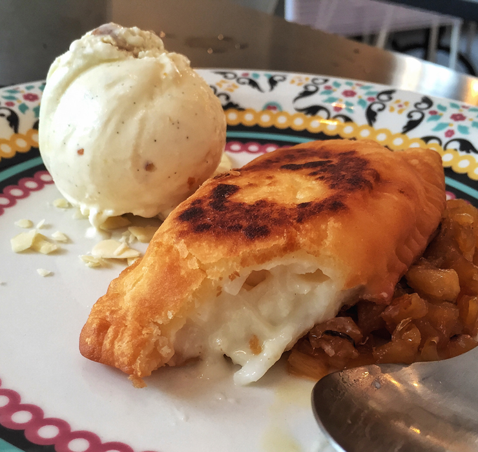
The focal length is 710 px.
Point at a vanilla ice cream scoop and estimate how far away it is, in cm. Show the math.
Location: (128, 124)
Edges: (83, 37), (170, 210)
Apparent size = √((170 − 83)² + (210 − 37)²) = 194 px
True size ≈ 6.3 cm
Depth = focal length × true size ÷ apparent size = 710 × 6.3 ÷ 194 = 23.1 cm
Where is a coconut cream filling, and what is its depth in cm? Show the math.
Location: (261, 315)
Edges: (168, 363), (338, 277)
Apparent size = √((338 − 168)² + (363 − 277)²) = 191 px
True size ≈ 5.0 cm
Depth = focal length × true size ÷ apparent size = 710 × 5.0 ÷ 191 = 18.6 cm
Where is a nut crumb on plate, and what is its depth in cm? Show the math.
Location: (114, 250)
Edges: (93, 248), (139, 252)
Apparent size = √((139 − 93)² + (252 − 248)²) = 46 px
True size ≈ 1.5 cm
Depth = focal length × true size ÷ apparent size = 710 × 1.5 ÷ 46 = 23.2 cm
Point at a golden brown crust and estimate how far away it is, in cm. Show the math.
Location: (269, 225)
Edges: (80, 336), (439, 163)
Apparent size = √((439 − 80)² + (336 − 163)²) = 399 px
True size ≈ 10.5 cm
Depth = focal length × true size ÷ apparent size = 710 × 10.5 ÷ 399 = 18.7 cm
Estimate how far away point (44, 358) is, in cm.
18.5
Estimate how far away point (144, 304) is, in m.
0.181
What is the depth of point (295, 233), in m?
0.181
